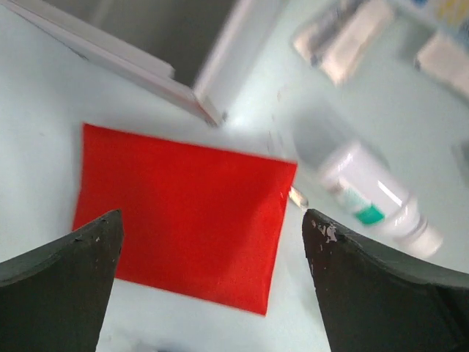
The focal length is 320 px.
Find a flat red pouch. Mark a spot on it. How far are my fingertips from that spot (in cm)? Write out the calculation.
Where the fingertips would meet: pixel (211, 217), depth ≈ 14.9 cm
Flat red pouch: pixel (183, 213), depth ≈ 28.5 cm
Ahead = object depth - fingertip depth = 28.5 - 14.9 = 13.6 cm
Right of the fingertips ≈ -2.7 cm
Down from the fingertips ≈ 1.4 cm
Distance = sqrt(ahead^2 + right^2 + down^2) = sqrt(13.6^2 + (-2.7)^2 + 1.4^2) = 13.9 cm
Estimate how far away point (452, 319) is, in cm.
5.5
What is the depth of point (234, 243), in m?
0.277
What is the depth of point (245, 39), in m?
0.211
